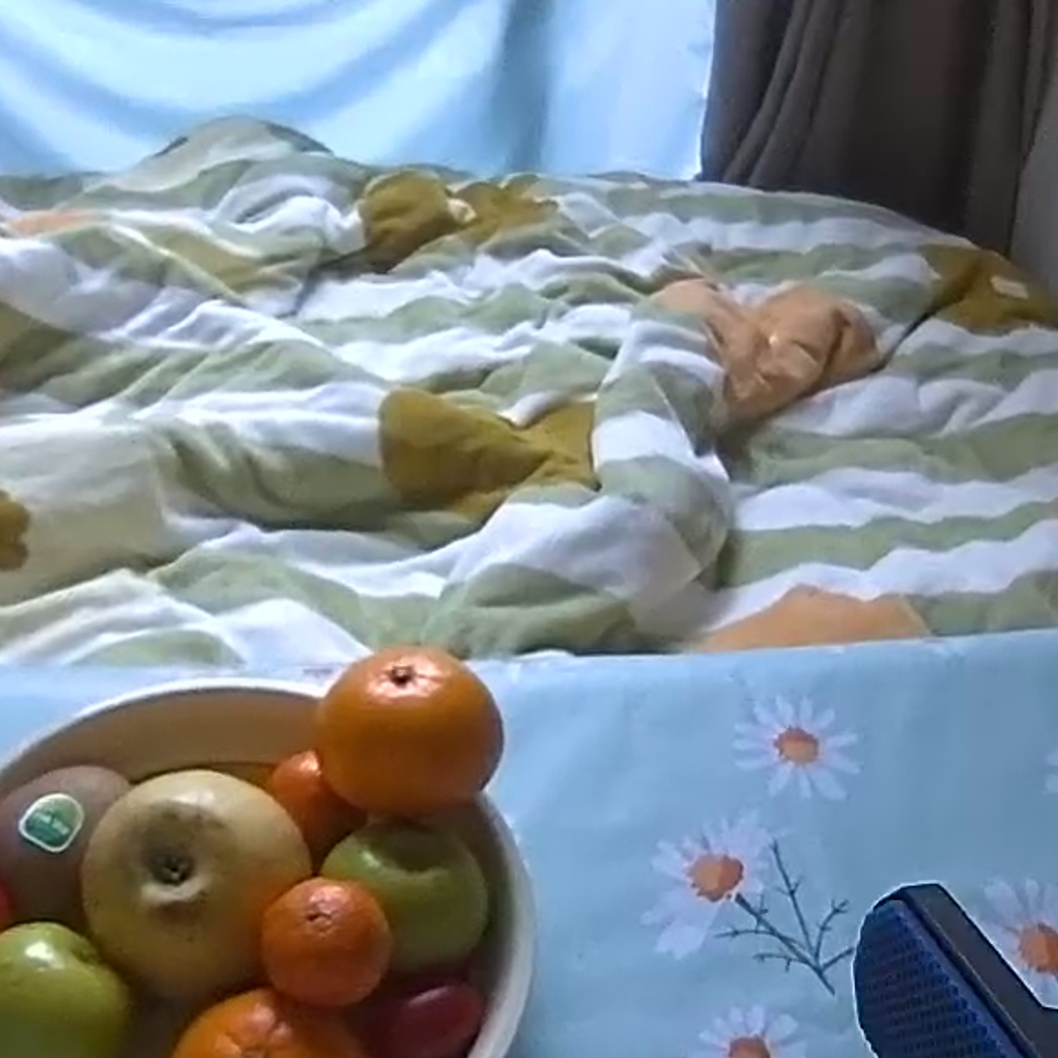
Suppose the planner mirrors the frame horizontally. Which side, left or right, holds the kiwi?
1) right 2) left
1) right
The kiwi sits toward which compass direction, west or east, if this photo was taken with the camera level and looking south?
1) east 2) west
1) east
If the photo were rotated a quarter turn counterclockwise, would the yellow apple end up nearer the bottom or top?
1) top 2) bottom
2) bottom
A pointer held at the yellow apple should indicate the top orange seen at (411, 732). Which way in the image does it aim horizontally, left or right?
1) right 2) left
1) right
